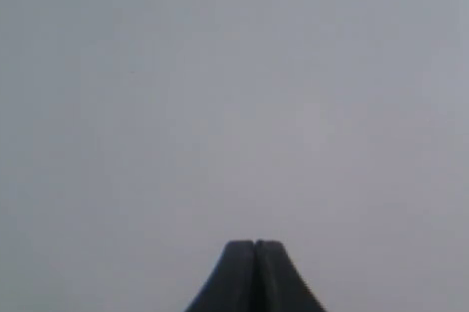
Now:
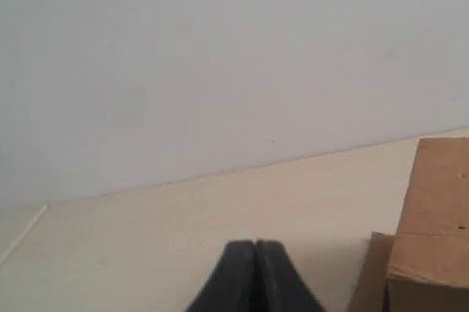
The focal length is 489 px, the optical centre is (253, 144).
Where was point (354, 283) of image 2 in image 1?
out of view
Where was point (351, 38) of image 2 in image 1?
[440, 273]
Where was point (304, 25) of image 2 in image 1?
[393, 257]
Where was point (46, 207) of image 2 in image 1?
out of view
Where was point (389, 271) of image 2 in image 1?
out of view
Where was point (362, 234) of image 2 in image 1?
out of view
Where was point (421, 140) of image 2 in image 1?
out of view
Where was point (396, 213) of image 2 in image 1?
out of view
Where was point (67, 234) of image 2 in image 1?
out of view
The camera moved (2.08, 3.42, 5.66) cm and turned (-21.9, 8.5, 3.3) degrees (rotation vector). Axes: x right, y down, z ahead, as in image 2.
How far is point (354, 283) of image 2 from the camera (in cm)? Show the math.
Match in image 1: out of view, so can't triangulate
Depth by eye ≈ 43.5 cm
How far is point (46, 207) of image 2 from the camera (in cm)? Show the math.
Match in image 1: out of view, so can't triangulate
Depth by eye ≈ 72.9 cm
